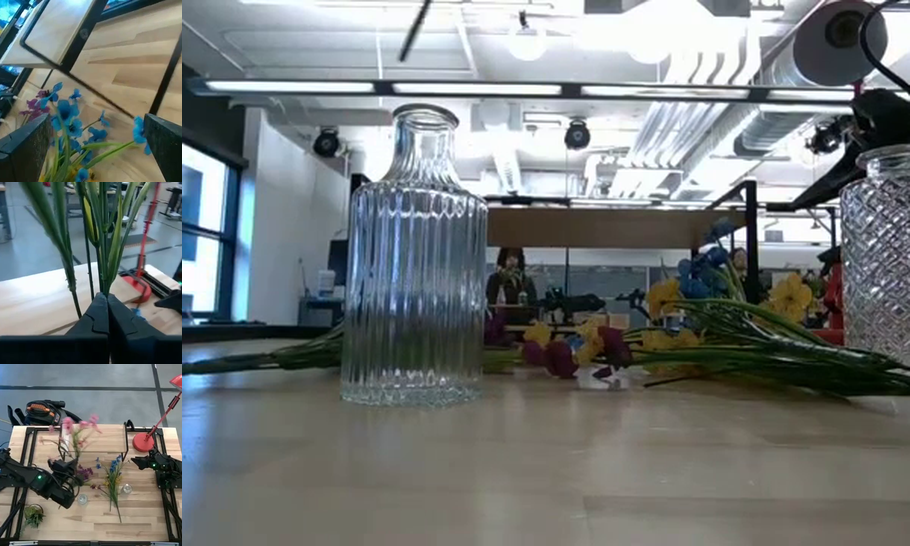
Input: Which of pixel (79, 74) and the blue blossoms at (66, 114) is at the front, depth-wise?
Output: Going with the blue blossoms at (66, 114).
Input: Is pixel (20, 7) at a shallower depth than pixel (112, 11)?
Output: no
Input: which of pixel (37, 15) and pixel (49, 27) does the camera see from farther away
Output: Pixel (49, 27).
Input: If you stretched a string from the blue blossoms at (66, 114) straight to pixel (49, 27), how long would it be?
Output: About 0.113 meters apart.
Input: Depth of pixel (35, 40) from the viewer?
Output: Around 0.232 meters.
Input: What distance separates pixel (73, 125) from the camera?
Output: About 0.217 meters from the camera.
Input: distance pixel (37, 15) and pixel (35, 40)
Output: Around 0.125 meters.
